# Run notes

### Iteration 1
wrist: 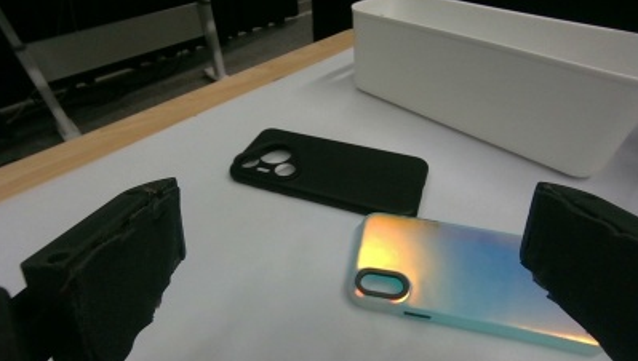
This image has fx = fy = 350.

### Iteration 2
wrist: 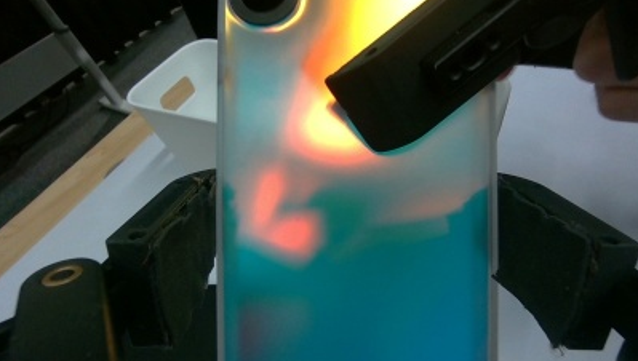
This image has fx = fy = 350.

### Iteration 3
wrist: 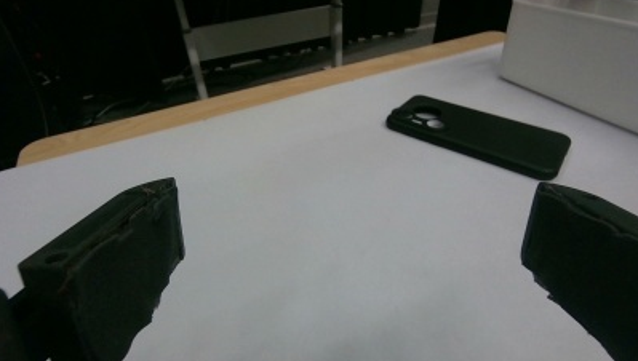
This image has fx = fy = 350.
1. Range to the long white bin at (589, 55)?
13.8 in
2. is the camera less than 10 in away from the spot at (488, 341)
yes
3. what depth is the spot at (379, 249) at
9.5 in
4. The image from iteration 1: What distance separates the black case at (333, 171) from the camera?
11.7 in
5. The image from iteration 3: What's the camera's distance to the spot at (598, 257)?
2.7 in
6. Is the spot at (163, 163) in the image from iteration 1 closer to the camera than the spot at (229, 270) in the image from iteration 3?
no
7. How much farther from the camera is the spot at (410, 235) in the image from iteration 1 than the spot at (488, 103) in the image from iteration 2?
6.3 in
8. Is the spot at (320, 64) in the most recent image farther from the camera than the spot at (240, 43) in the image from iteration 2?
yes
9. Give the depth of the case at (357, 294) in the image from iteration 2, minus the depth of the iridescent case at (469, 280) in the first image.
-5.4 in
